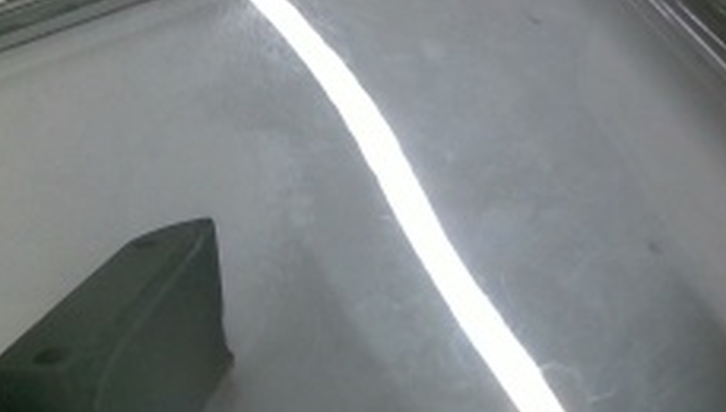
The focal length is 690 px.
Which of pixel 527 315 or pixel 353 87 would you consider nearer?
pixel 527 315

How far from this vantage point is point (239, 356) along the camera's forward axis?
0.352 feet

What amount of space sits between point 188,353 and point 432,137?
0.062 metres

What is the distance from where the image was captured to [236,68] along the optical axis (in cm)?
13.6

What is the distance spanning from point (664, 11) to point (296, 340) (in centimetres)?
9.8

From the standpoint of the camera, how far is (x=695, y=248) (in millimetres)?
111

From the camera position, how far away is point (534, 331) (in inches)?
4.17

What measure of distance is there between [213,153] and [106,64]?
0.031 m

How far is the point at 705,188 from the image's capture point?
11.6 cm

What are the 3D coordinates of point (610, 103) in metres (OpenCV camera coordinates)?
(0.047, -0.020, 0.127)

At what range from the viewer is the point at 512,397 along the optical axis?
0.101m

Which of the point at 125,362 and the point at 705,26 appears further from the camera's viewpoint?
the point at 705,26

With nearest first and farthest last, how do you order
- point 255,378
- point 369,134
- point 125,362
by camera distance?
point 125,362
point 255,378
point 369,134

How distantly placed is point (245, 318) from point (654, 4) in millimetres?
102

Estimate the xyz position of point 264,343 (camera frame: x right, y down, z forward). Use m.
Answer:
(-0.015, 0.021, 0.108)

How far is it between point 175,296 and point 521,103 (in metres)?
0.077

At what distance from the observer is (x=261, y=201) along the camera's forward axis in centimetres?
12.1

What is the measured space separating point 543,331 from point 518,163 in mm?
32

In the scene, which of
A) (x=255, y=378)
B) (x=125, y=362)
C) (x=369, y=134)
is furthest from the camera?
(x=369, y=134)

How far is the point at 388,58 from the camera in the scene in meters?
0.135

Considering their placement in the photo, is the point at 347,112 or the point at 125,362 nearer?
the point at 125,362

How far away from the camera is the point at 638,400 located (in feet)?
0.326

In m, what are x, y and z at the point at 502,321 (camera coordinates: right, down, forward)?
(0.022, 0.018, 0.107)
